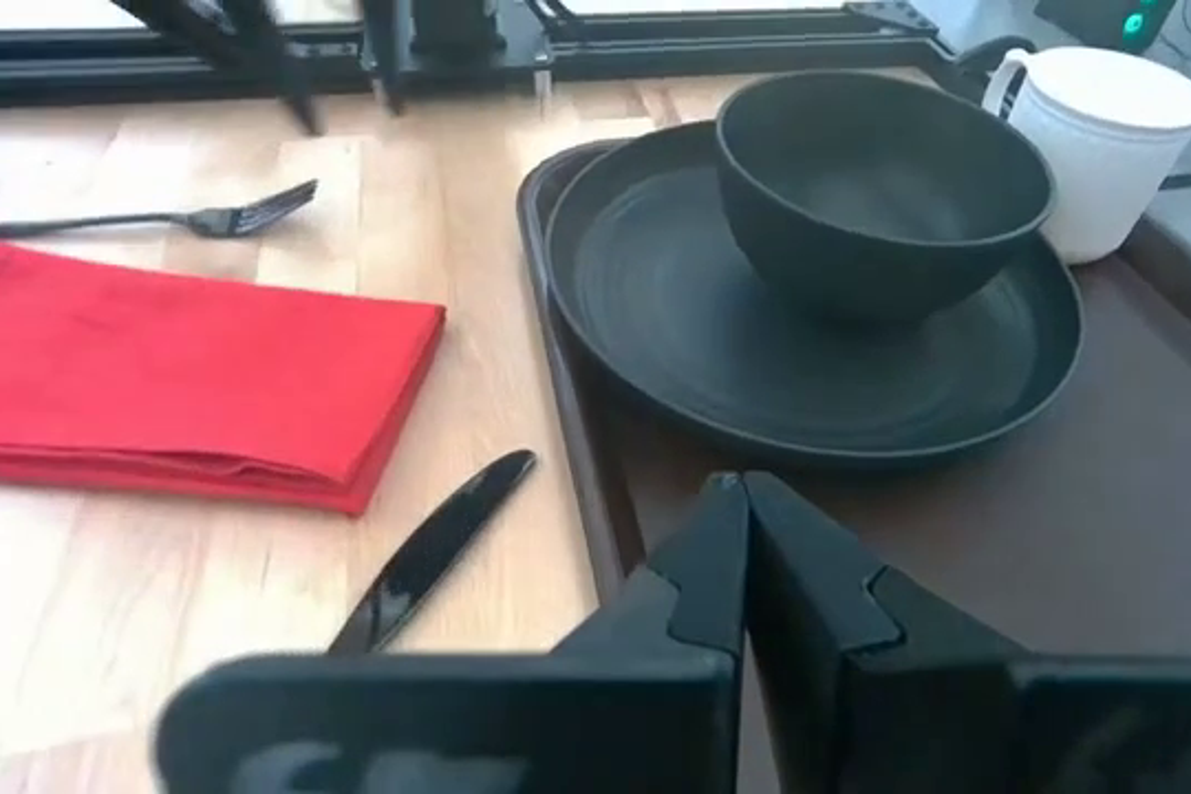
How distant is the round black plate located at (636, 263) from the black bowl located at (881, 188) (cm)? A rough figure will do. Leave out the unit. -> 13
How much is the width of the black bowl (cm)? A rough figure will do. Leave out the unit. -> 13
